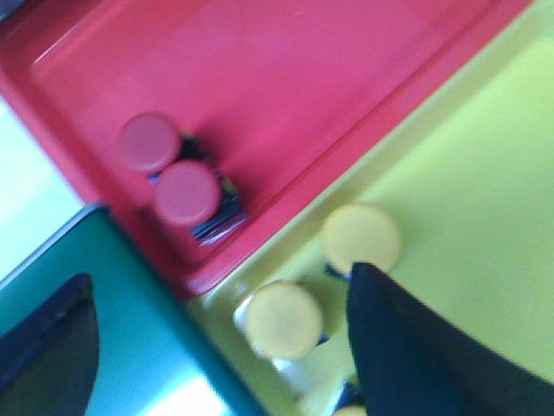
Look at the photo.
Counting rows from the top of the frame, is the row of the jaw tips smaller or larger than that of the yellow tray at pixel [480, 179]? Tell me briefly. The row number is larger for the jaw tips.
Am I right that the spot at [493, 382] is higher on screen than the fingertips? No.
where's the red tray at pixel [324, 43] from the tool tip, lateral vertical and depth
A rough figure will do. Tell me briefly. Estimate: 3 inches right, 1 inch up and 11 inches forward.
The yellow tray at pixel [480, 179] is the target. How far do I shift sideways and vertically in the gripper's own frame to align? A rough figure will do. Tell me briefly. Move the gripper 6 inches right and 2 inches down.
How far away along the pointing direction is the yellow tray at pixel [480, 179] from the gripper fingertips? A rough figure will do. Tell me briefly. About 8 inches.
